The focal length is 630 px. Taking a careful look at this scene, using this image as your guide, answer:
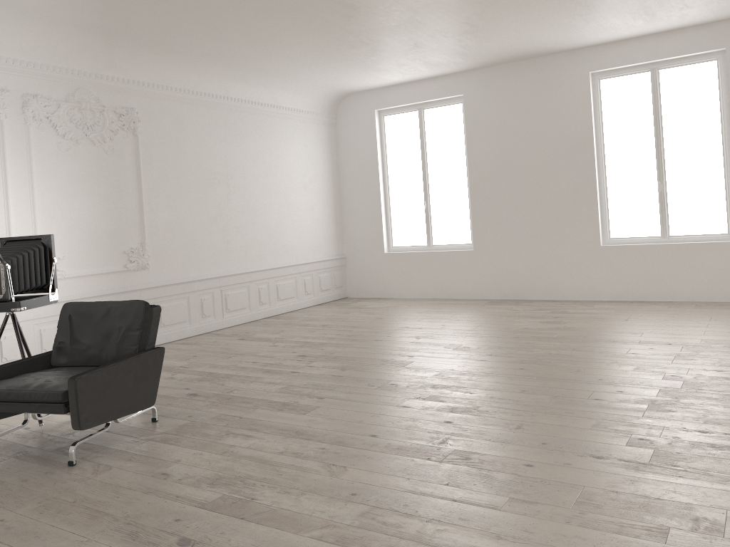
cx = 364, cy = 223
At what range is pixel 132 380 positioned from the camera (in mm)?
4532

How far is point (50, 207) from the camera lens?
7.14 metres

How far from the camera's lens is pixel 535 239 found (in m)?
10.0

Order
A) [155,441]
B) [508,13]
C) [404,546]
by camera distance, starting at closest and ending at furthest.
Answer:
[404,546] → [155,441] → [508,13]

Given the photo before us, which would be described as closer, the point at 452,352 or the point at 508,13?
the point at 452,352

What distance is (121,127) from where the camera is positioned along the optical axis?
7951 mm

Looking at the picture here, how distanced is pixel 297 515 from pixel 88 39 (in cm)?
622

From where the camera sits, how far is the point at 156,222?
836cm

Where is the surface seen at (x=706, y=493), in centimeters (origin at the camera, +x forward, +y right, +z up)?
(312, 169, -134)

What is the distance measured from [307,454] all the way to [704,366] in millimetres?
3599

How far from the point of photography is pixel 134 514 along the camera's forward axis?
332cm

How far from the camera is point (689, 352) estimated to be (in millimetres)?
5949

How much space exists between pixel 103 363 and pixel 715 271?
7.87 meters

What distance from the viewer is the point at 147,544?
2987mm

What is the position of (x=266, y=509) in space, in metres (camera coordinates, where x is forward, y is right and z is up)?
(3.27, -0.51, -1.49)

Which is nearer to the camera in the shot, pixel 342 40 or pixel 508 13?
pixel 508 13

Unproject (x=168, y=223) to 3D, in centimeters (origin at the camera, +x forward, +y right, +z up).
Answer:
(853, -266, 0)

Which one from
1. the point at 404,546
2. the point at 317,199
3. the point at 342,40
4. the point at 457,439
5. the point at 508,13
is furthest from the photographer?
the point at 317,199

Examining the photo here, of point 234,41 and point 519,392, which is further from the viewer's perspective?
point 234,41

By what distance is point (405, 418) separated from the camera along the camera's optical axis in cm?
459

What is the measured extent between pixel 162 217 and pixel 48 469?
474cm

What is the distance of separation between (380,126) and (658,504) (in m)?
9.24

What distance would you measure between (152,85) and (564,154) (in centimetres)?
611
